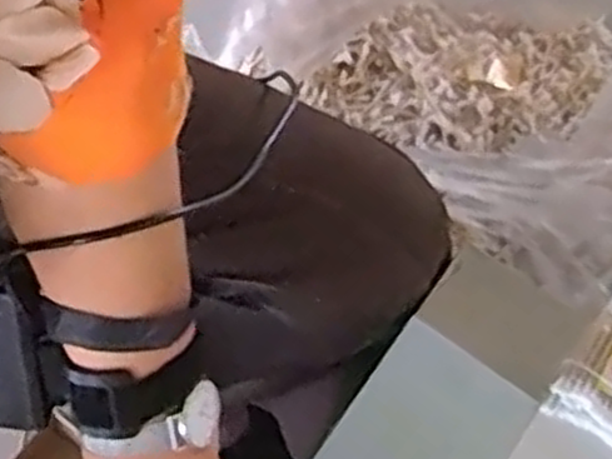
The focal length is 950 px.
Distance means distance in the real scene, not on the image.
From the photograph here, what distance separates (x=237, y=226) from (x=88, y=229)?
6.02 inches

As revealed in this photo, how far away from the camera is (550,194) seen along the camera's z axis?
0.736 metres

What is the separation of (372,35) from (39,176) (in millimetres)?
585

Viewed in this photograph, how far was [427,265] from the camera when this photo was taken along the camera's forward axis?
0.523m

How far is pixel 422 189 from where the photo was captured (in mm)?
549

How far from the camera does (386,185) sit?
0.534 metres

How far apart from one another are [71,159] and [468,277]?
0.961 ft

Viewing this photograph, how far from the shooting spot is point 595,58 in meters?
0.897

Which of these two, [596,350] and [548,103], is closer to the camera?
[596,350]

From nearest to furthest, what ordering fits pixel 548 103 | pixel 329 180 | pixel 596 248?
pixel 329 180 → pixel 596 248 → pixel 548 103

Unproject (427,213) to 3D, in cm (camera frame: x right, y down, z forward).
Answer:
(6.7, -0.9, 53.9)

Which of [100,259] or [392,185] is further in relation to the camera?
[392,185]

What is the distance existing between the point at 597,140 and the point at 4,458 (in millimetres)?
605

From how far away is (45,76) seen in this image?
31.5 cm

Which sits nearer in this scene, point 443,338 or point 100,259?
point 100,259

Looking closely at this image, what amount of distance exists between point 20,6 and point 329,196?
24.9 cm

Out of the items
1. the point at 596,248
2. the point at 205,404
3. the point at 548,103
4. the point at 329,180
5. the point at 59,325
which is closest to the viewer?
the point at 59,325

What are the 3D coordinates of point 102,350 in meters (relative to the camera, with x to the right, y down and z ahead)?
(-0.083, 0.050, 0.383)

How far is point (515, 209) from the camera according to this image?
74.4 centimetres

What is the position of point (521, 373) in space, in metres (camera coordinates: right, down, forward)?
(0.119, 0.080, 0.541)

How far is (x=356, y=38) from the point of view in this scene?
0.867 meters

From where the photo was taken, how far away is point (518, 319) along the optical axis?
55.3cm

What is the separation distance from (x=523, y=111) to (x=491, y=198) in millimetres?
121
